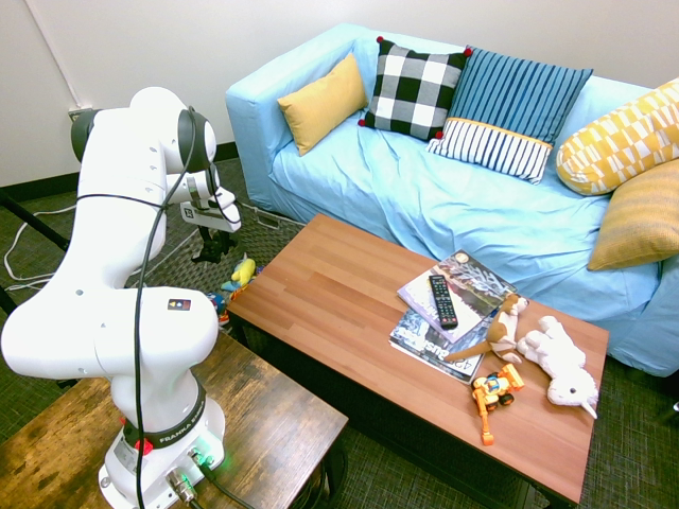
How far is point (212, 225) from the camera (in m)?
1.271
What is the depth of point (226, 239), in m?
1.310
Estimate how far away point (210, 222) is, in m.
1.268
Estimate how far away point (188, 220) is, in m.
1.309
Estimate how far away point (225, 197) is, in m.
1.217
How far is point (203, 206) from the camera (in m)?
1.213
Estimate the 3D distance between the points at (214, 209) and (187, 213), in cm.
13.2
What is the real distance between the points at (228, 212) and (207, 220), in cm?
9.4
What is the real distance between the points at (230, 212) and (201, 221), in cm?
12.3
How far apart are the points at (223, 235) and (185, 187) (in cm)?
23.7
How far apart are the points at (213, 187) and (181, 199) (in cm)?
8.6
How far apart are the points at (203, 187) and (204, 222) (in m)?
0.208
